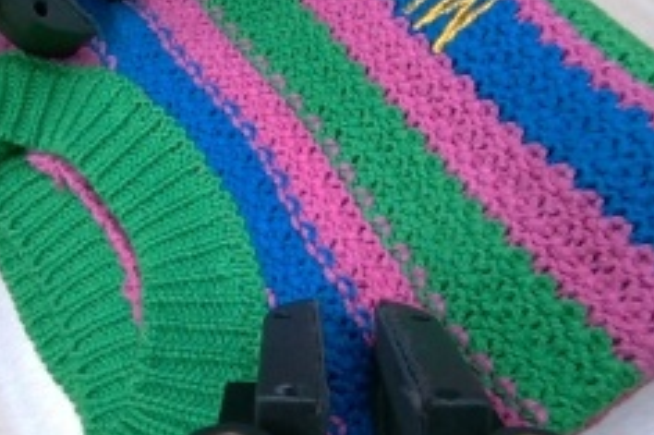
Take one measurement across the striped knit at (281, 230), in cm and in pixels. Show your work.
True size: about 11.5 cm
Endpoints: (52, 370), (619, 26)
Size in the image = sqrt((619 - 52)^2 + (370 - 26)^2) = 663 px
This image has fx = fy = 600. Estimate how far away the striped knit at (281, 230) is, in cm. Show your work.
Depth = focal length * true size / size in the image = 600 * 11.5 / 663 = 10.4 cm
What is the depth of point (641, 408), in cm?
10.9
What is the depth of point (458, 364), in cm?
7.6
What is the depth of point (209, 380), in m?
0.10
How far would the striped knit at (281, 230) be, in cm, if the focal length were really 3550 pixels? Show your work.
Depth = focal length * true size / size in the image = 3550 * 11.5 / 663 = 61.6 cm
